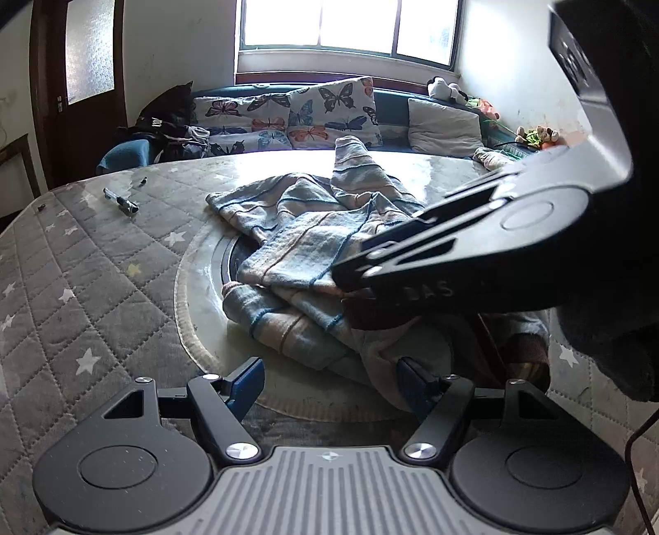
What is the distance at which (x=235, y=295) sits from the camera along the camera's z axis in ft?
0.660

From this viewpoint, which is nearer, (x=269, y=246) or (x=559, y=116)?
(x=269, y=246)

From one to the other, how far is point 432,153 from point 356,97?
24.39 inches

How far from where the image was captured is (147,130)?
1.181 metres

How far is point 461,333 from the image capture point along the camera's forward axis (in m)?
0.184

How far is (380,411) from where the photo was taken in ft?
0.567

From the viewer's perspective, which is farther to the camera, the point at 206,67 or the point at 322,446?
the point at 206,67

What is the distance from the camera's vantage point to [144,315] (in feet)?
0.691

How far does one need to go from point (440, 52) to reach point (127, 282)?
3.413 meters

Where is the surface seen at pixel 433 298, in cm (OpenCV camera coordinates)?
(4.0, 0.4, 11.6)

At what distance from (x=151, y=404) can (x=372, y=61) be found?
297.7cm

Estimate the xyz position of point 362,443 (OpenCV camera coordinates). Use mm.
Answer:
(17, 87, 156)

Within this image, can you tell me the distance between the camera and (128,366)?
0.571 ft

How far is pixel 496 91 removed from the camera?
77.19 inches

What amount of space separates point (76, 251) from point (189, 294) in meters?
0.194

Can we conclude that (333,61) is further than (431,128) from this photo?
Yes

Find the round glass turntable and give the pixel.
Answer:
(193, 312)

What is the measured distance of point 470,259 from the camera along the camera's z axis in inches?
3.67
